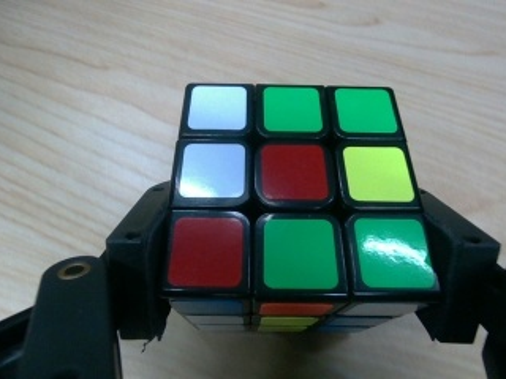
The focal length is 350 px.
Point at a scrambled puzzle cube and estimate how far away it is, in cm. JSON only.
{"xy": [298, 255], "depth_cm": 6.3}
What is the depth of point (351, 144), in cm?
7.3
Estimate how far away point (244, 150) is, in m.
0.072
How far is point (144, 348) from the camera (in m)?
0.112
